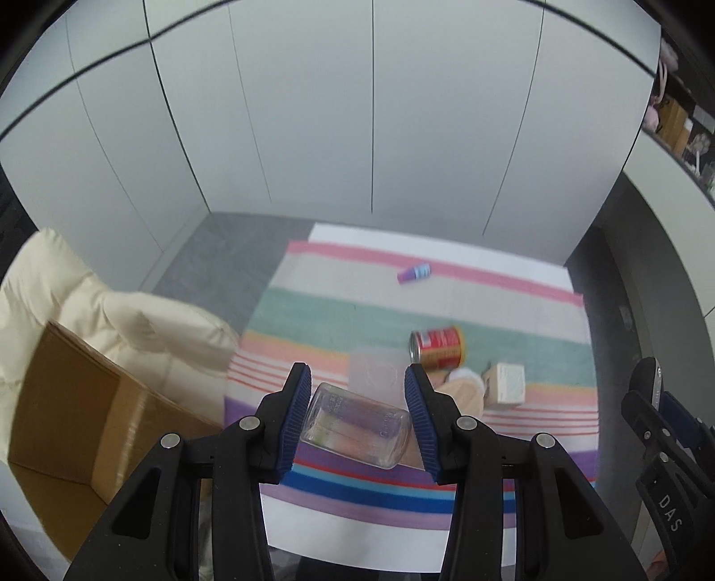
How much distance separates the camera from the surface at (340, 526)? -> Roughly 25.5 cm.
How much distance separates the camera from the striped cloth at (313, 309)? -> Roughly 42.2 cm.
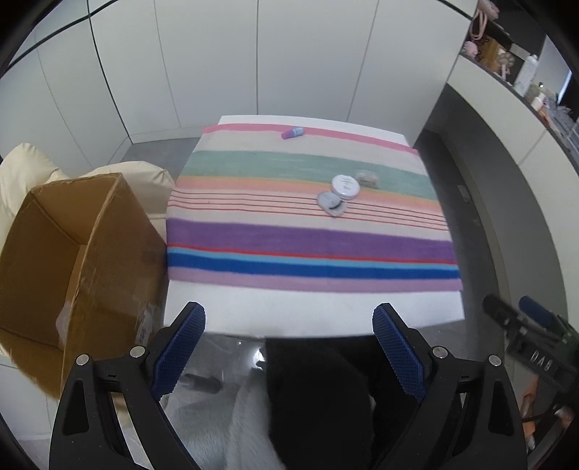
How much distance separates the camera from the purple-and-blue tube at (292, 133)? -> Roughly 48.7 cm.
How much distance separates the camera from the white round tin at (345, 186)? -> Roughly 41.5 cm.
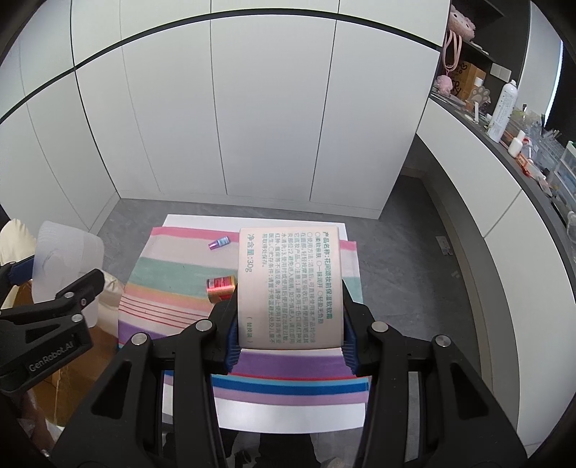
How much distance separates the camera from the beige printed carton at (290, 284)? -> Roughly 8.6 cm.
How much distance separates the camera from the surface at (235, 192)? -> Roughly 122.2 cm.
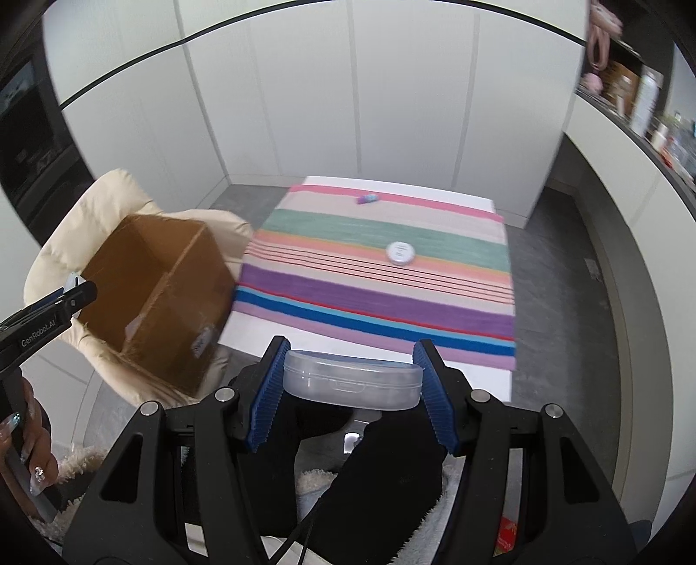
How much distance separates the camera from the tabletop at (379, 278)? -> Roughly 53.5 cm.
How much distance separates the camera from the surface at (255, 71)? -> Roughly 93.1 cm.
